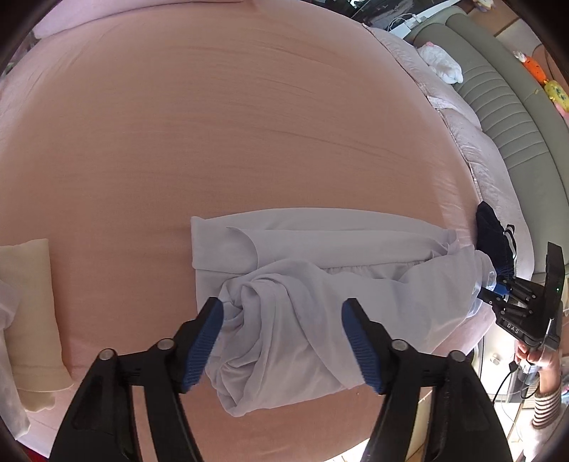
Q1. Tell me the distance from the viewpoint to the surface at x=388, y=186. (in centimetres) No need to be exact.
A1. 26

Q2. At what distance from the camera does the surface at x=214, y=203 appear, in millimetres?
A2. 174

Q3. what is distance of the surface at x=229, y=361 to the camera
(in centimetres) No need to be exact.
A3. 12

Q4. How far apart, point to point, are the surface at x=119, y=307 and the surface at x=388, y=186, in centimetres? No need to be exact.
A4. 32

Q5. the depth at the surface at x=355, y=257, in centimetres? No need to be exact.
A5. 19

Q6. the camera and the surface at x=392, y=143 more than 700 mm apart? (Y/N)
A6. N

